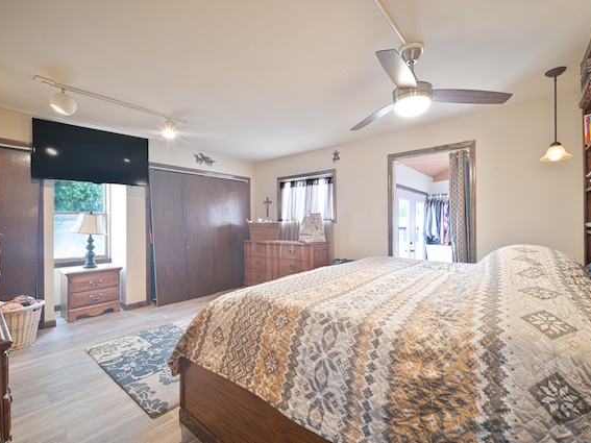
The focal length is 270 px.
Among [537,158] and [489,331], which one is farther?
[537,158]

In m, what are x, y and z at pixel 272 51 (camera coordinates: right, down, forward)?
(-0.16, -1.24, 1.96)

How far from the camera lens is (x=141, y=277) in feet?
13.6

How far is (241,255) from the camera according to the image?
521 centimetres

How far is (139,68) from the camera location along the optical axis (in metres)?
2.19

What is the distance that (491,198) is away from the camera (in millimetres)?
2865

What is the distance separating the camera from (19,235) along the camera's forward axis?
3131 mm

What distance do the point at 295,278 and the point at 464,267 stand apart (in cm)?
157

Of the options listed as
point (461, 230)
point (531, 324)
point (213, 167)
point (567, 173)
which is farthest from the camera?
point (213, 167)

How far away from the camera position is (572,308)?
0.95 metres

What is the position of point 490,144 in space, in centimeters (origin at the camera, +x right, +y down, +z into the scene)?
(216, -85, 286)

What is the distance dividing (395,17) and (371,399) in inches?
78.6

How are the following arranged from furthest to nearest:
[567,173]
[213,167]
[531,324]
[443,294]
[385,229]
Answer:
[213,167] > [385,229] > [567,173] > [443,294] > [531,324]

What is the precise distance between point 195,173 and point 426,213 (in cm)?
507

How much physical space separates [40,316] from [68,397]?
1662mm

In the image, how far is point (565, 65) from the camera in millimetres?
1972

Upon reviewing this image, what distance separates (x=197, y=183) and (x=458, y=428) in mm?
4525

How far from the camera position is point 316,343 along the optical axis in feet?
3.72

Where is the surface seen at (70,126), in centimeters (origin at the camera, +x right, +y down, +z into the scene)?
(-274, -116, 339)

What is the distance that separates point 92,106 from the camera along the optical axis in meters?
2.92

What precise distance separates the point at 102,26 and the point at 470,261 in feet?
12.7

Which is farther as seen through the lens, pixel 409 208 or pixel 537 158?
pixel 409 208

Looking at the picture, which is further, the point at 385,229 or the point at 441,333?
the point at 385,229
